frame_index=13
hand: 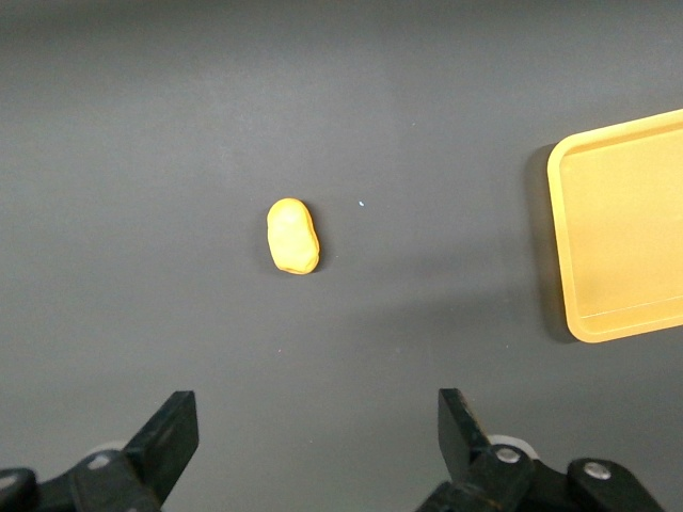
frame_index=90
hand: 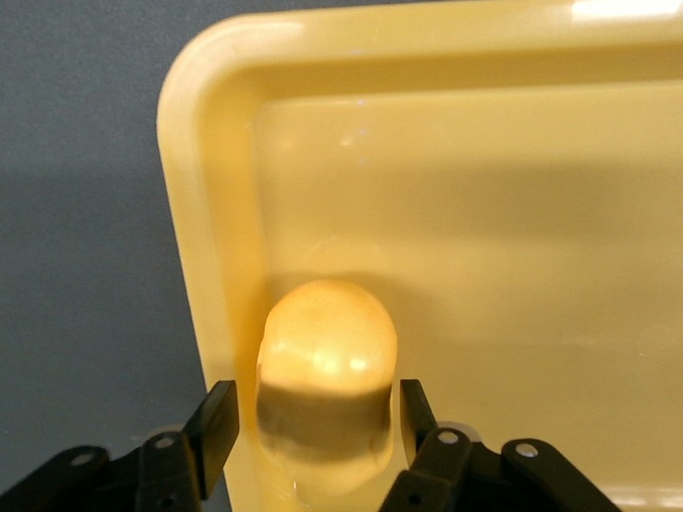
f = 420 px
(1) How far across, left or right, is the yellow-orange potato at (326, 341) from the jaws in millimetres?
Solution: right 4 mm
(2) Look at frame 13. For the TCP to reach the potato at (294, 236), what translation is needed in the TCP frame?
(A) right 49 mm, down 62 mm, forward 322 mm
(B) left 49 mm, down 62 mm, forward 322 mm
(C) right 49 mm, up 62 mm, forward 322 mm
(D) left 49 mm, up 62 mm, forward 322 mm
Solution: (D)
